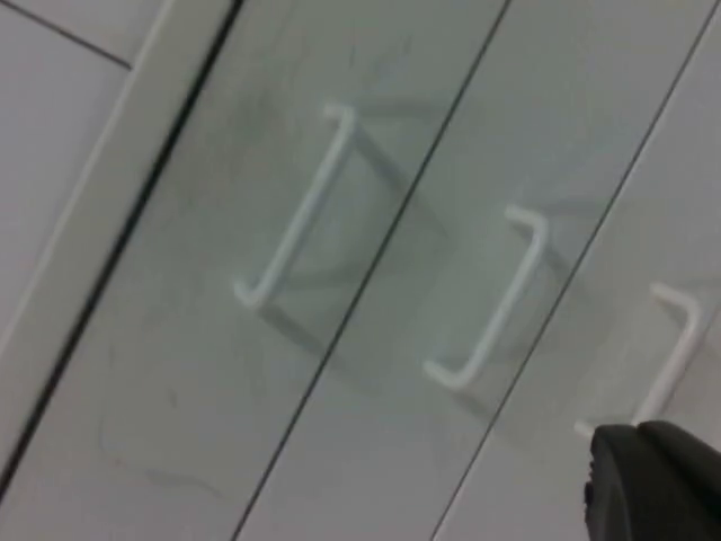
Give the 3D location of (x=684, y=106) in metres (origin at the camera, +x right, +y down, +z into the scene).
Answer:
(0.123, -0.068, 0.268)

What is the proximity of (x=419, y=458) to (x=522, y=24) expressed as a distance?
0.159 metres

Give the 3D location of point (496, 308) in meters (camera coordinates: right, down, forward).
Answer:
(0.049, 0.009, 0.256)

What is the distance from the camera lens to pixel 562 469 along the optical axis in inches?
4.94

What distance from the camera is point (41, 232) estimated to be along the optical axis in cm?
21.1

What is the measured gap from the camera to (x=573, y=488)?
11.8 centimetres

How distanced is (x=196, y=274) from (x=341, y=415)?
73 mm

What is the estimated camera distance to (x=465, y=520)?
0.274 m

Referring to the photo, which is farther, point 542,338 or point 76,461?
point 542,338

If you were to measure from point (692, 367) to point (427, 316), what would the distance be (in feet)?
0.441

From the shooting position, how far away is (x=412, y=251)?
24.0 centimetres

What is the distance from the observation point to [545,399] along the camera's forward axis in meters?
0.274

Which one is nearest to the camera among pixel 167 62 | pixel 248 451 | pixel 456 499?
pixel 167 62

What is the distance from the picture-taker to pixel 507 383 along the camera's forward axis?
26.6cm

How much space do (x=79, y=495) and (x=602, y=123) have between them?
0.720 ft

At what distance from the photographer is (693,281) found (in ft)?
0.945

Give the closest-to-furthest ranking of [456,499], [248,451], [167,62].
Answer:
1. [167,62]
2. [248,451]
3. [456,499]

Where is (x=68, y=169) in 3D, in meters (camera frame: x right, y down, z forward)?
(-0.090, -0.034, 0.210)

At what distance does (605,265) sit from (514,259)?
4.1cm

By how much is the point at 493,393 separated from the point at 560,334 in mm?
35

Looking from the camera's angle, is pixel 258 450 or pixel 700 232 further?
pixel 700 232

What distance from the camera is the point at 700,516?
0.360 feet

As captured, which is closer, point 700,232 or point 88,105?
point 88,105
